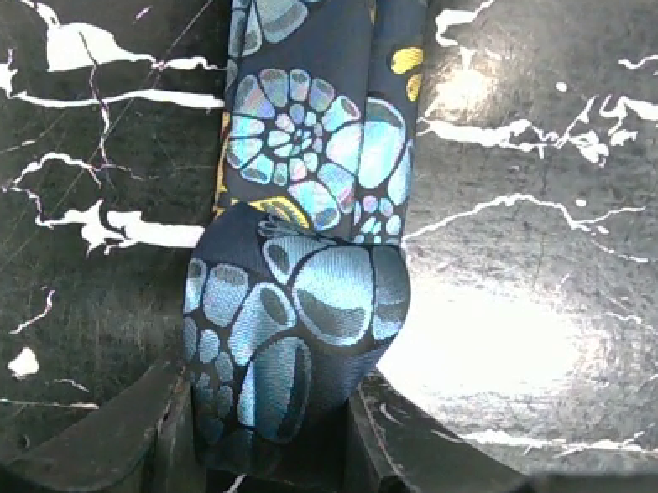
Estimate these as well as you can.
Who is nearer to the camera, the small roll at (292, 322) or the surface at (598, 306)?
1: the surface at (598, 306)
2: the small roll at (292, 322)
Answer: 2: the small roll at (292, 322)
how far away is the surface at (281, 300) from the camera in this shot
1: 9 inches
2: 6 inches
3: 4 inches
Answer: 3: 4 inches
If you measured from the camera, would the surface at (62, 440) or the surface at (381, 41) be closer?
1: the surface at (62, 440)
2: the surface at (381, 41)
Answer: 1: the surface at (62, 440)
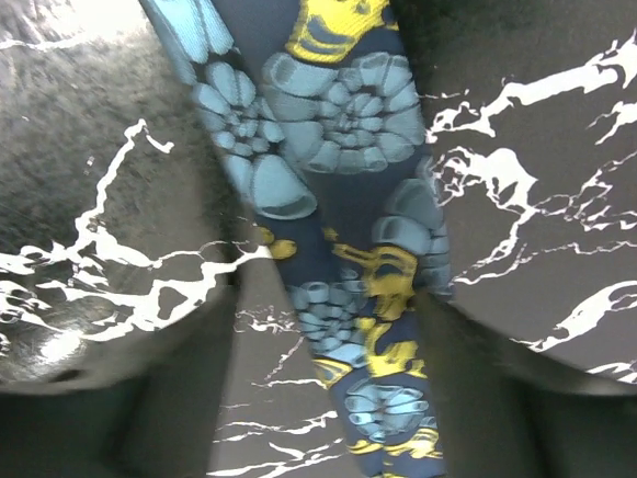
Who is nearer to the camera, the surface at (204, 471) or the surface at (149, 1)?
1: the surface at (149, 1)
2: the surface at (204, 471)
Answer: 1: the surface at (149, 1)
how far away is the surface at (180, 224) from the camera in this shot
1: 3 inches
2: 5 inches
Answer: 2: 5 inches
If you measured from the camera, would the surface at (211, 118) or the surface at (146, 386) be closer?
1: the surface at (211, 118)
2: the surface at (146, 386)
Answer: 2: the surface at (146, 386)
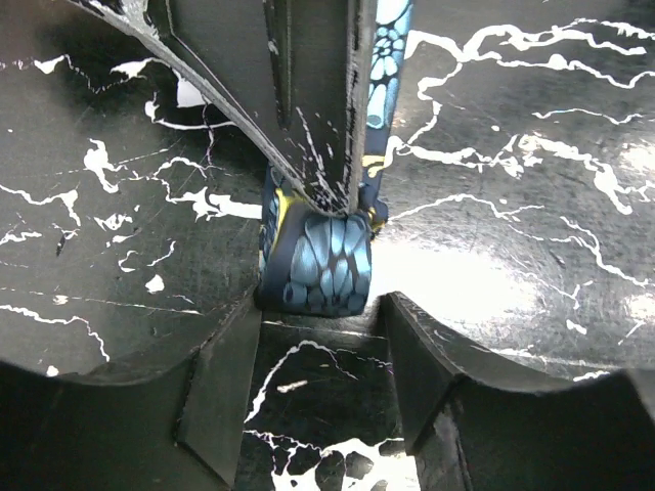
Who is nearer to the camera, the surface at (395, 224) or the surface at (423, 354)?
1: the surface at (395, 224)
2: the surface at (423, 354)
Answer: 2: the surface at (423, 354)
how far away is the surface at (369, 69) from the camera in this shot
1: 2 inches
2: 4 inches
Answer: 2: 4 inches
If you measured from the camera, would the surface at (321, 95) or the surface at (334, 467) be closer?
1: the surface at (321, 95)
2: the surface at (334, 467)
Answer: 1: the surface at (321, 95)
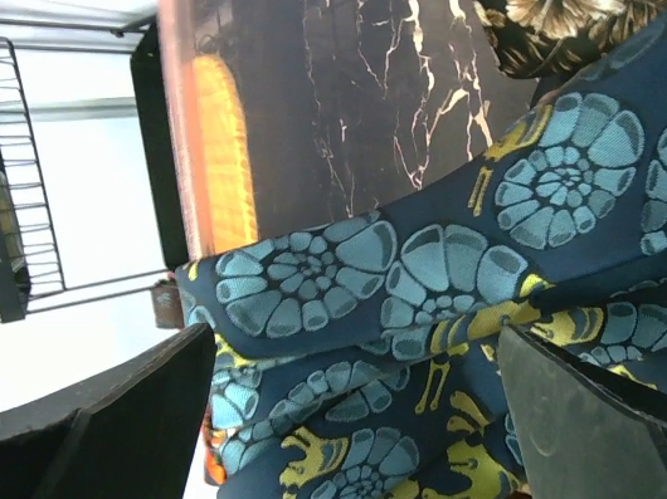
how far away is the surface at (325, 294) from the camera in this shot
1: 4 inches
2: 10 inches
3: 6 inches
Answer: 3: 6 inches
